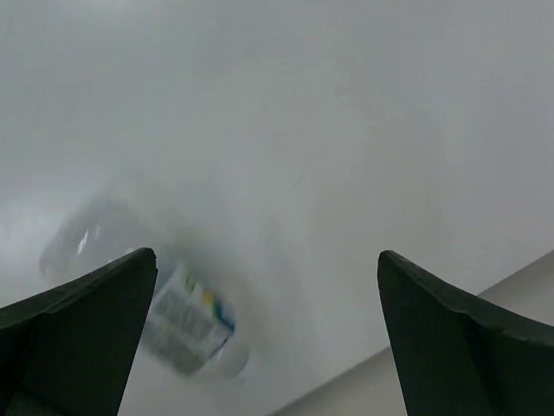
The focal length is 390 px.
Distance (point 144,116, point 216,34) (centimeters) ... 8.0
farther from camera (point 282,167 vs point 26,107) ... point 282,167
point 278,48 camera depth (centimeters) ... 29.7
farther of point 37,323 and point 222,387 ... point 222,387
